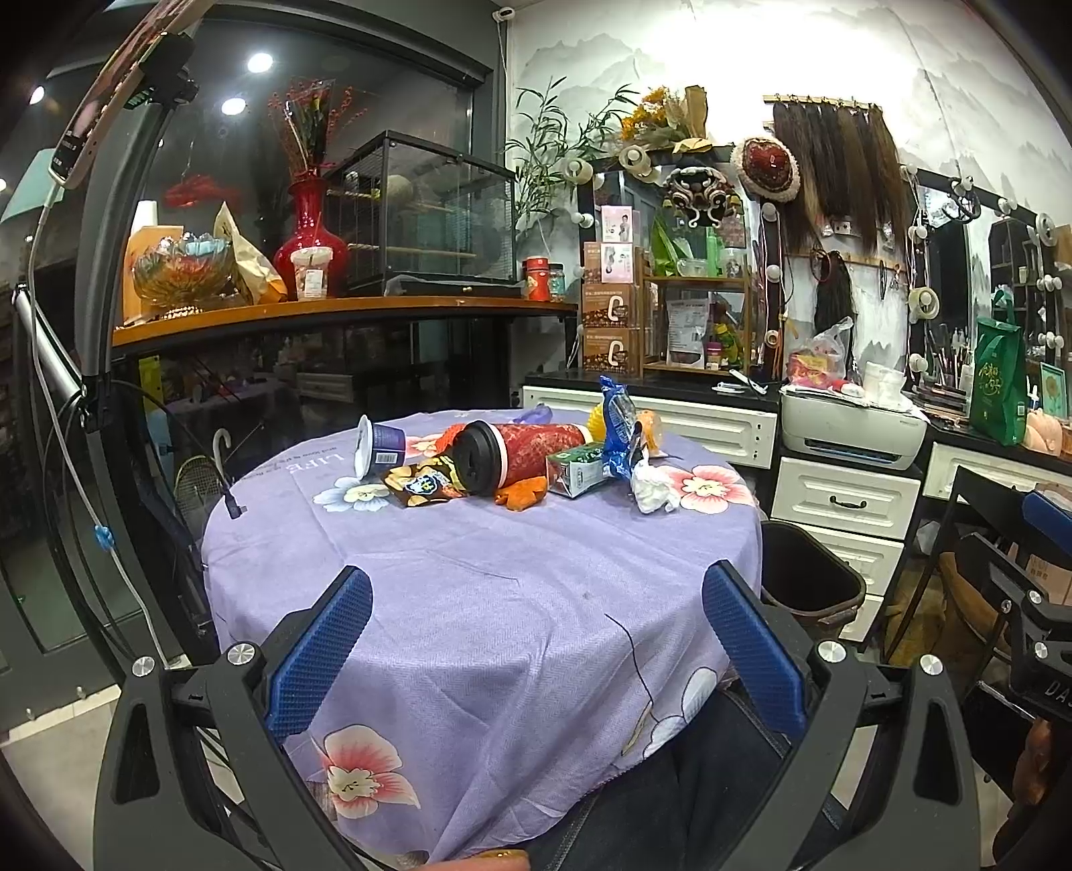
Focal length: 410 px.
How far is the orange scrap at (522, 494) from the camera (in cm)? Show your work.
Physical size ≈ 6.0 cm
Edges: (499, 504), (547, 484)
Size in pixels = √((547 − 499)² + (504 − 484)²) = 52 px
Distance from the camera = focal length × physical size ÷ size in pixels = 410 × 6.0 ÷ 52 = 47.3 cm
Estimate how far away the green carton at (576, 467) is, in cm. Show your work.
Physical size ≈ 5.4 cm
Edges: (571, 449), (584, 493)
Size in pixels = √((584 − 571)² + (493 − 449)²) = 46 px
Distance from the camera = focal length × physical size ÷ size in pixels = 410 × 5.4 ÷ 46 = 48.1 cm
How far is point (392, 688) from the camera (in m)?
0.222
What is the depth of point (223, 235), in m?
0.570
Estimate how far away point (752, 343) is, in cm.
118.0
